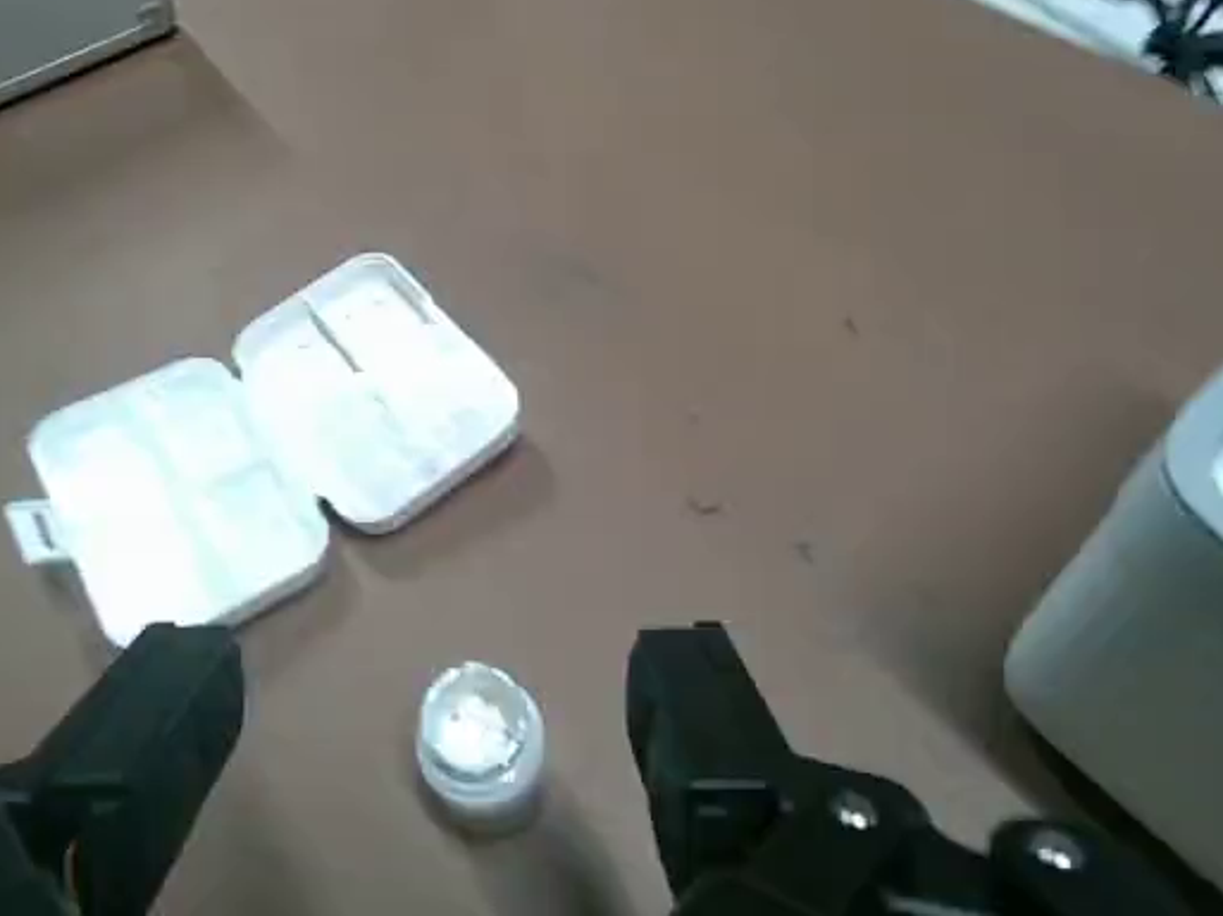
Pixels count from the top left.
Input: Grasp planning: width of the medicine bottle? Roughly is fine.
Output: Best guess: 3 centimetres.
Input: At what distance from the camera does the medicine bottle appear? Roughly is fine.
Output: Its depth is about 23 centimetres.
Input: Tell me how far into the scene the open medicine box sits, measured from the camera. Roughly is fine.
Output: Looks like 33 centimetres.
